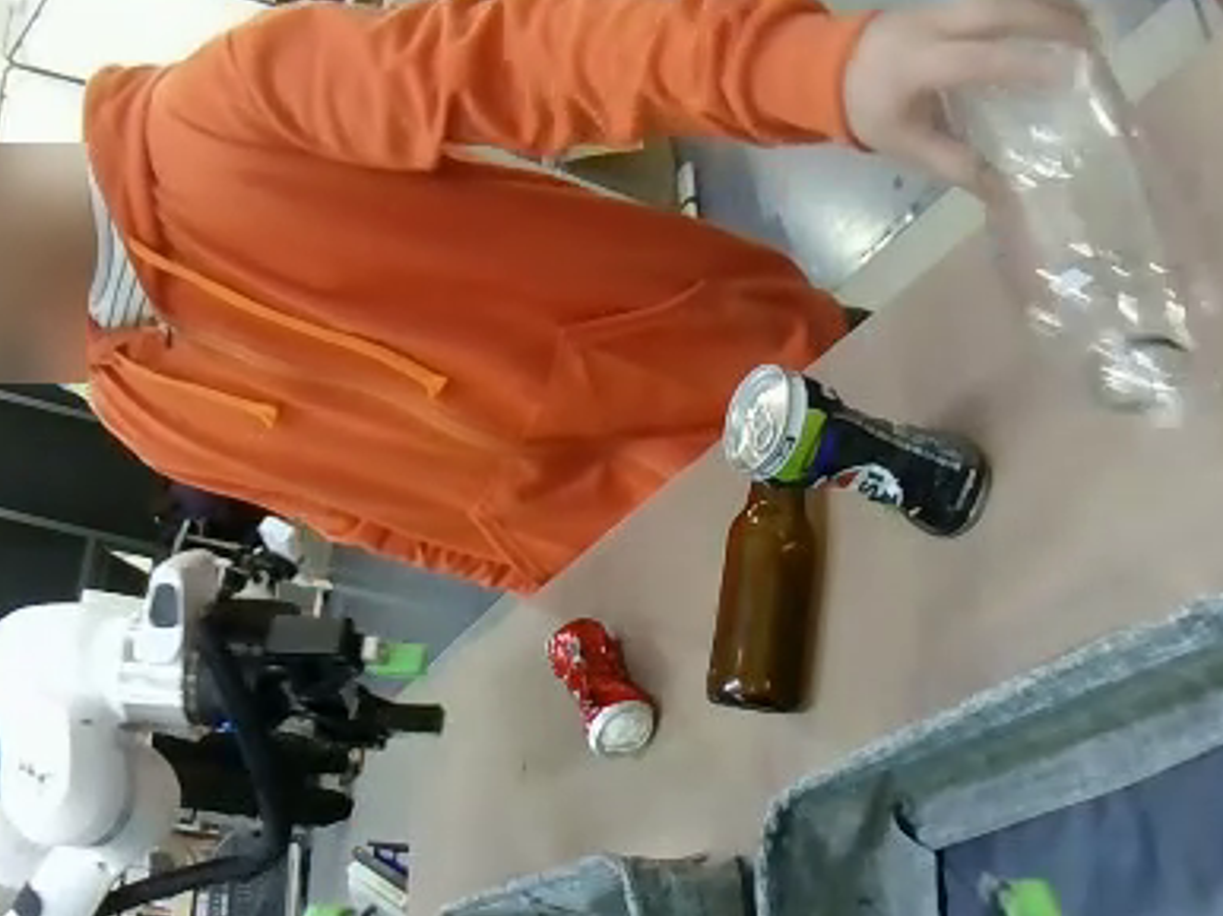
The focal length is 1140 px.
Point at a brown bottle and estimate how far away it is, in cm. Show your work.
Location: (758, 670)
Opposite edges: (719, 591), (813, 604)
Size in pixels = √((813 - 719)² + (604 - 591)²) = 95 px
Physical size ≈ 5.7 cm
Depth = focal length · physical size / size in pixels = 1140 · 5.7 / 95 = 68.4 cm
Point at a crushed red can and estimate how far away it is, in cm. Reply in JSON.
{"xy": [587, 664], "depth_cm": 85.9}
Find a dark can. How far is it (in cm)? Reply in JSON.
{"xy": [793, 432], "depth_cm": 51.7}
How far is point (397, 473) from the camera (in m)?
0.95
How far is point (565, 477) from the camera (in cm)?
99.0
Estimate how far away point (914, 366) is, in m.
0.64
